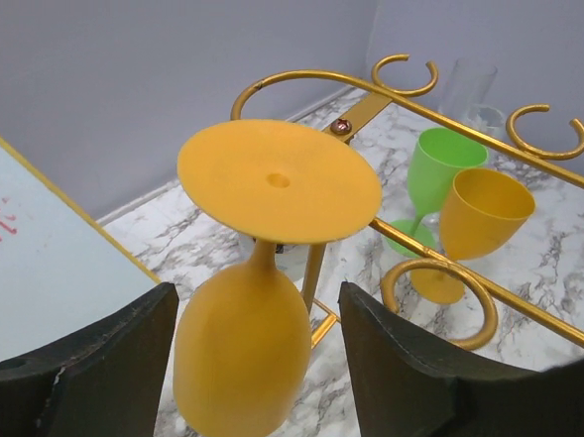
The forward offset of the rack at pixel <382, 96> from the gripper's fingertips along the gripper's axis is 9.7 centimeters.
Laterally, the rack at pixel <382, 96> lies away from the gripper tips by 5.9 centimeters to the right.
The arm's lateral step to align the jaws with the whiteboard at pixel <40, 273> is 21.1 centimeters to the left.
